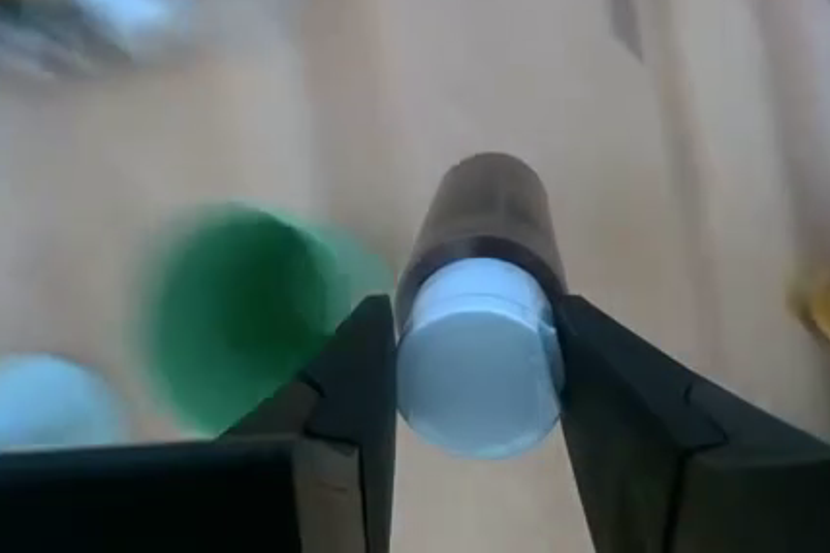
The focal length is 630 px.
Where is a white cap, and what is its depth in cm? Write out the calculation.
Location: (479, 375)
Endpoints: (479, 259), (479, 456)
Span in the image = 456 - 259 = 197 px
Physical span: about 3.1 cm
Distance = focal length * physical span / span in the image = 630 * 3.1 / 197 = 9.9 cm
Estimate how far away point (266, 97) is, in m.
0.352
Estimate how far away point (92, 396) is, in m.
0.348
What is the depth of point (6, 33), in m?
0.377
